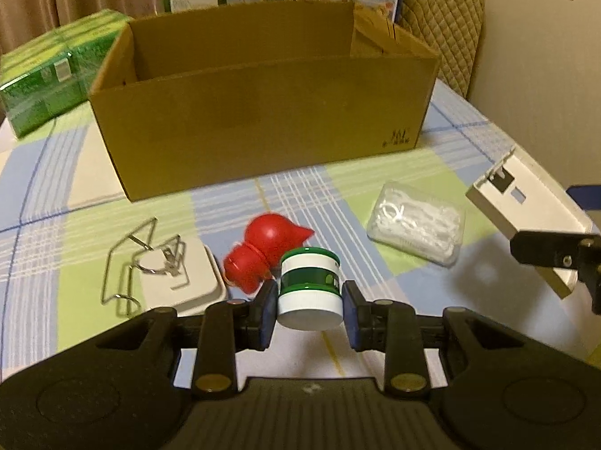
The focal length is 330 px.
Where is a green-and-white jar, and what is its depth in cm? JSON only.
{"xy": [310, 286], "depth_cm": 13.9}
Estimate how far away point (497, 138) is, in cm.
44.0
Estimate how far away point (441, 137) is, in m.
0.423
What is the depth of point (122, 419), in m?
0.044
